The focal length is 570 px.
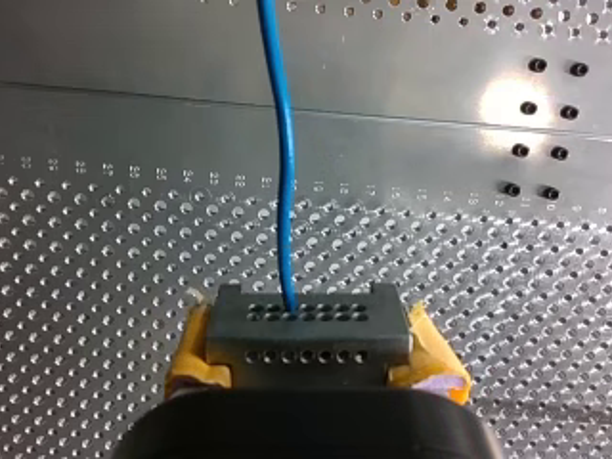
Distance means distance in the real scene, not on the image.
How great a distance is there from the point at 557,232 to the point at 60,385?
42.7 cm

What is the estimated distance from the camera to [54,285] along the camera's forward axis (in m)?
0.46

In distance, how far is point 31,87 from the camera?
0.42m

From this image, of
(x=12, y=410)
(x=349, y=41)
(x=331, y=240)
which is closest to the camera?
(x=349, y=41)

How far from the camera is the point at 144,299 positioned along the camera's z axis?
46.4cm

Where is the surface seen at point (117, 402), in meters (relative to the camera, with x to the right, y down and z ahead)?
(-0.162, 0.149, 0.490)

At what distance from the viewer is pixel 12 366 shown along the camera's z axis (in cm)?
47.8

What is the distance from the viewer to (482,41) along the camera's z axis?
41.4 centimetres

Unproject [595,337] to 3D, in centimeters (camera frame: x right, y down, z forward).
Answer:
(24.1, 9.0, 48.3)

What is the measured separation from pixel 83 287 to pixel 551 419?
0.41m

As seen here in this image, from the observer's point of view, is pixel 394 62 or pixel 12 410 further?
pixel 12 410

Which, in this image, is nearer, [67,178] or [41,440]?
[67,178]

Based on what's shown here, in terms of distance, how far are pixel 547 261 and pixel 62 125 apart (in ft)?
1.27

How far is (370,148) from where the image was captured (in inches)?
17.07

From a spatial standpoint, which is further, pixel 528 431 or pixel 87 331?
pixel 528 431

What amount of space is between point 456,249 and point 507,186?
61 millimetres

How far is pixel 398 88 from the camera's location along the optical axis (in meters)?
0.42

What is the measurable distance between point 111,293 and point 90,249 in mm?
39

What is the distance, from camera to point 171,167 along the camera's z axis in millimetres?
435

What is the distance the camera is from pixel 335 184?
441 millimetres

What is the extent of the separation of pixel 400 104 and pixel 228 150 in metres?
0.13

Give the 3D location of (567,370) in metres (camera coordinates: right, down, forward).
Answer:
(0.221, 0.119, 0.489)

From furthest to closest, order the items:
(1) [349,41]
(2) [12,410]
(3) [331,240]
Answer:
(2) [12,410]
(3) [331,240]
(1) [349,41]
